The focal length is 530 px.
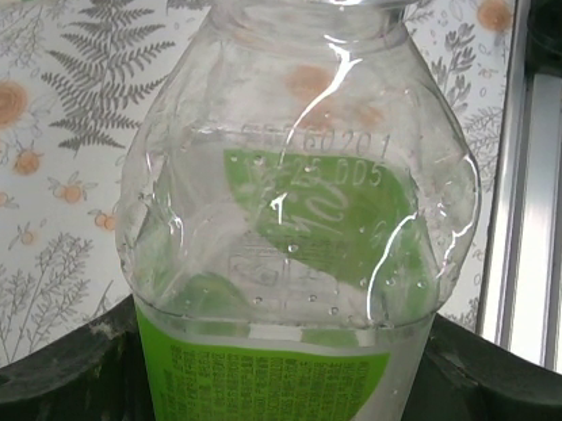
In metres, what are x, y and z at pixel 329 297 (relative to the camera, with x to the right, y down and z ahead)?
(0.007, 0.012, 0.076)

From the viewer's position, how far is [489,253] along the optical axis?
362 mm

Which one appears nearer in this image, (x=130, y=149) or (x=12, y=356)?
(x=12, y=356)

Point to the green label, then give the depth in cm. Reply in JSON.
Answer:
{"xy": [262, 408], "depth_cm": 8.6}

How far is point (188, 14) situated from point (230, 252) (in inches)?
15.57

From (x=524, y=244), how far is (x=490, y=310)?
54mm

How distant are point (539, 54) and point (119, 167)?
328 millimetres

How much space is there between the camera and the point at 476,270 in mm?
358

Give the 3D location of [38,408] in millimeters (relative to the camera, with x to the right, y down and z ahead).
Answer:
(-29, 24, 62)

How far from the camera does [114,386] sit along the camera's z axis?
0.086m

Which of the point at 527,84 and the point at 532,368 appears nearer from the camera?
the point at 532,368

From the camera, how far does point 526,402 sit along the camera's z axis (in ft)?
0.199

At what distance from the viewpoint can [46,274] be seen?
1.159 ft

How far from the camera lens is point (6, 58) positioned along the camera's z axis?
41.2 centimetres

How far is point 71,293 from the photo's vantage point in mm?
349

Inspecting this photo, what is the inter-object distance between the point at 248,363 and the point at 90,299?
29.7cm

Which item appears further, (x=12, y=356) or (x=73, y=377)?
(x=12, y=356)

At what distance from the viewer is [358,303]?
7.7 centimetres
